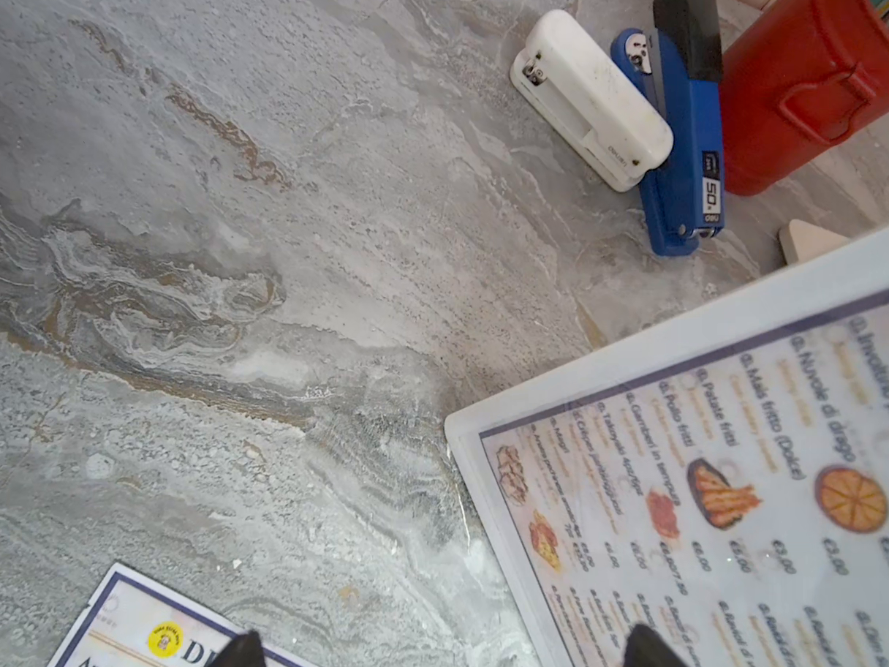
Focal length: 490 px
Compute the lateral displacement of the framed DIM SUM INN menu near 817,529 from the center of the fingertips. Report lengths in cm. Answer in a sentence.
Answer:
The lateral move that lines the hand up with the framed DIM SUM INN menu near 817,529 is 10.3 cm right.
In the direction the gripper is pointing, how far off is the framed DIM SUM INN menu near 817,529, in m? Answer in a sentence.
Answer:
The forward offset of the framed DIM SUM INN menu near 817,529 from the gripper's fingertips along the gripper's axis is 0.039 m.
